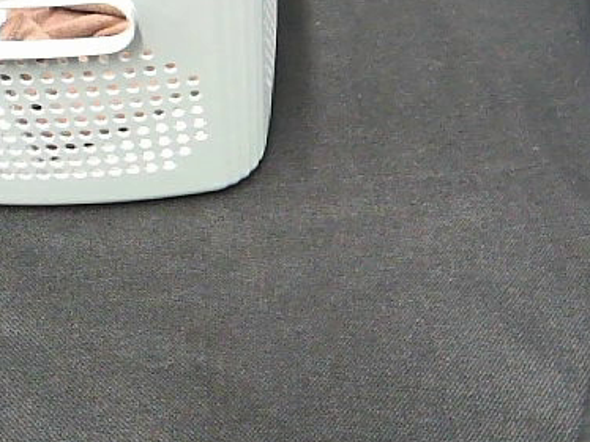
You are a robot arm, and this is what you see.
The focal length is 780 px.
> Can you tell how far point (223, 76) is from the camera? Roughly is fine.
Roughly 37 cm from the viewpoint.
> Tell me how far into the scene point (14, 157) sits, measured from the camera. Roughly is fine.
Somewhere near 40 cm.
> How far away from the viewer does point (197, 51) sit? Roughly is fine.
Roughly 35 cm.
> Quick check: how far is point (338, 348) from point (223, 76)? Roughly is fine.
14 cm
> Tell me the distance from the camera to point (338, 348). Roughly is fine.
Maybe 38 cm.
